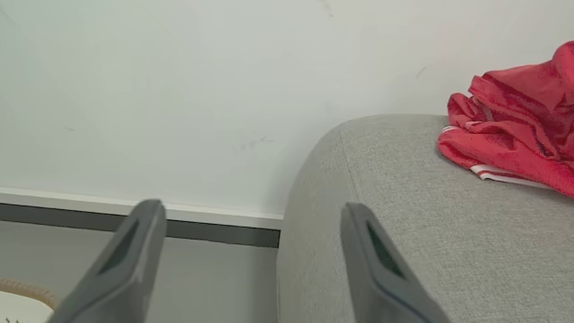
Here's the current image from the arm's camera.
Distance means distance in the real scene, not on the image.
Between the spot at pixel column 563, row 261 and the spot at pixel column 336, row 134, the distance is 27.3 cm.
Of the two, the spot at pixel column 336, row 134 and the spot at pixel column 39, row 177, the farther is the spot at pixel column 39, row 177.
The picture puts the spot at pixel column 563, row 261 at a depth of 30.3 cm.
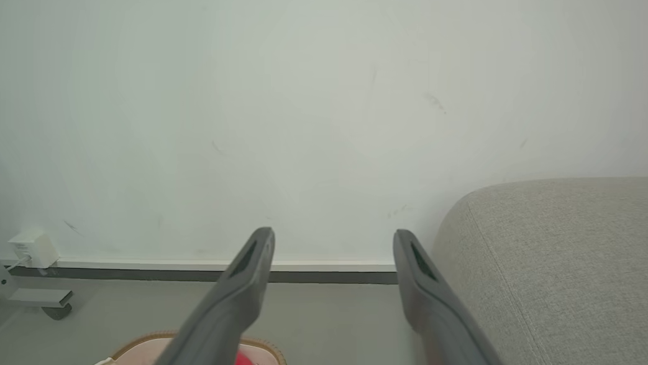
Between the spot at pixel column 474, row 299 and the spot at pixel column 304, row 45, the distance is 46.3 cm.
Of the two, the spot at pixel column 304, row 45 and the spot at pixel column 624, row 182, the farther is the spot at pixel column 304, row 45.
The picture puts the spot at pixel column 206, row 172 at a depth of 66.4 cm.
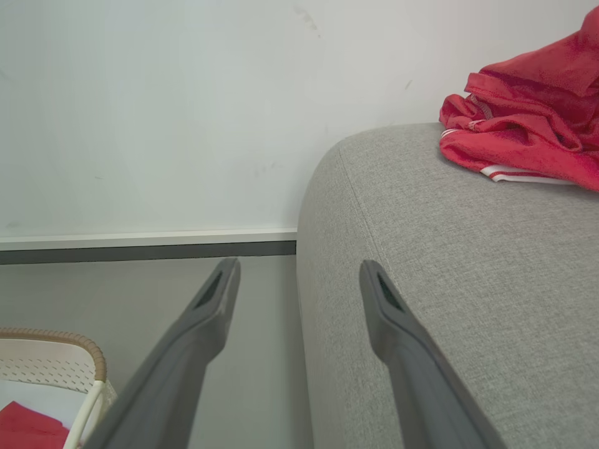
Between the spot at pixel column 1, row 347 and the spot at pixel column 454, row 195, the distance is 51.8 cm.
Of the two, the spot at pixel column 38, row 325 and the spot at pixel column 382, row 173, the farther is the spot at pixel column 38, row 325.
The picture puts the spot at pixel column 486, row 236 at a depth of 19.4 cm.
